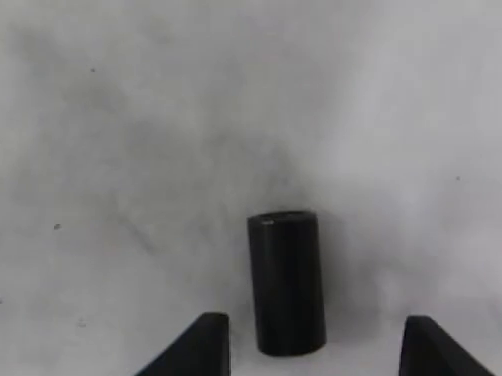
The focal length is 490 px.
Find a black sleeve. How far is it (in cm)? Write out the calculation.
Pixel: (287, 283)
Edges: (281, 211), (293, 356)
Apparent span = sqrt((293 - 281)^2 + (356 - 211)^2) = 145 px
True span: about 3.5 cm
Distance from the camera = focal length * true span / apparent span = 490 * 3.5 / 145 = 11.8 cm
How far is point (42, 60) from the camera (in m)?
0.12
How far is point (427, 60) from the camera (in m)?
0.13
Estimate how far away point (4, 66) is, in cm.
11.8
